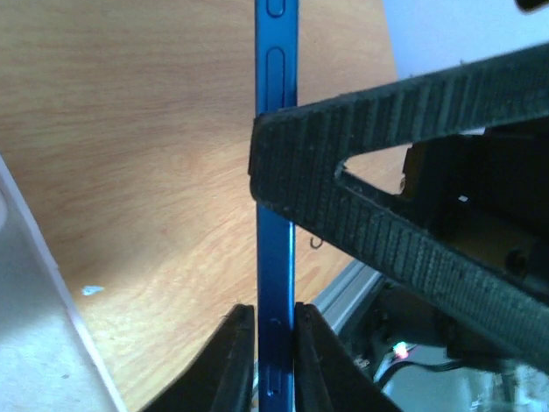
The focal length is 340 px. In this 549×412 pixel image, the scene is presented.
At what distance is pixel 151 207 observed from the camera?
183 mm

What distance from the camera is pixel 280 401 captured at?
82 millimetres

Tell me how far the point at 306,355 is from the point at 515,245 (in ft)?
0.231

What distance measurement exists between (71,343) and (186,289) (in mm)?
64

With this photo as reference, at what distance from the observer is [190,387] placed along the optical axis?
0.181 feet

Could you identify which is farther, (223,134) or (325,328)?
(223,134)

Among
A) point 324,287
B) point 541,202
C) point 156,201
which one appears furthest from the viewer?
point 324,287

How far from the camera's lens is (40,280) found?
0.139 meters

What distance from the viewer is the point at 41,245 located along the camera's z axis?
5.56 inches

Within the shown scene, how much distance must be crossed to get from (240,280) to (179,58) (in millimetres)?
146

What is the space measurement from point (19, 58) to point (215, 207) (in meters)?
0.122

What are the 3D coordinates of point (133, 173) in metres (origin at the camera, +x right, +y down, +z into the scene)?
(-0.073, -0.017, 0.177)

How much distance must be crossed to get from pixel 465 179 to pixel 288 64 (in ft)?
0.310

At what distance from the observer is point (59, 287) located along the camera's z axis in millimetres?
144

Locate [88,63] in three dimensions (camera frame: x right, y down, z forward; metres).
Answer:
(-0.090, -0.069, 0.164)

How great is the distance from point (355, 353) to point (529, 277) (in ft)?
0.851

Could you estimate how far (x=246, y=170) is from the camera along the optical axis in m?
0.245

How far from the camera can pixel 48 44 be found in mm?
151

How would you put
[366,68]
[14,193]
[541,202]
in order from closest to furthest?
[541,202] → [14,193] → [366,68]

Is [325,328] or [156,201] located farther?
[156,201]

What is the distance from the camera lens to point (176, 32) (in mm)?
207

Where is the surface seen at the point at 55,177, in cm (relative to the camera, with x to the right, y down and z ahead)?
(-9.6, -1.2, 14.8)

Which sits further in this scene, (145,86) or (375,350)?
(375,350)
